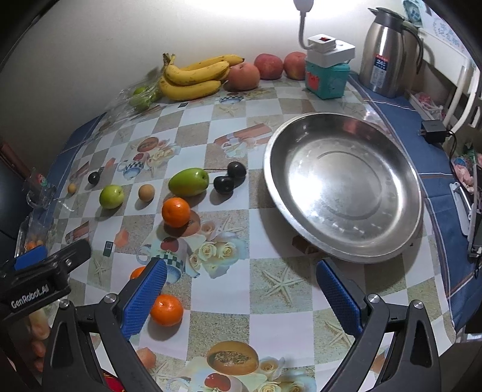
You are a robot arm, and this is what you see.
### Suppose I mirror this picture across its vertical axis. Would the steel bowl @ (340, 181) then appear on the right or left?
(A) left (B) right
(A)

### Is the horizontal gap from the steel bowl @ (340, 181) to the left edge bigger than half the image width?
(A) no (B) yes
(B)

